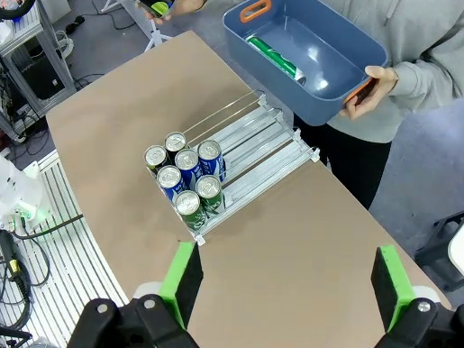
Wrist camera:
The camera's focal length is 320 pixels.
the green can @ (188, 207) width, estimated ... 4.8 cm
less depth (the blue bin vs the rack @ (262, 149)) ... the blue bin
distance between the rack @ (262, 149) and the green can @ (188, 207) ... 29.4 cm
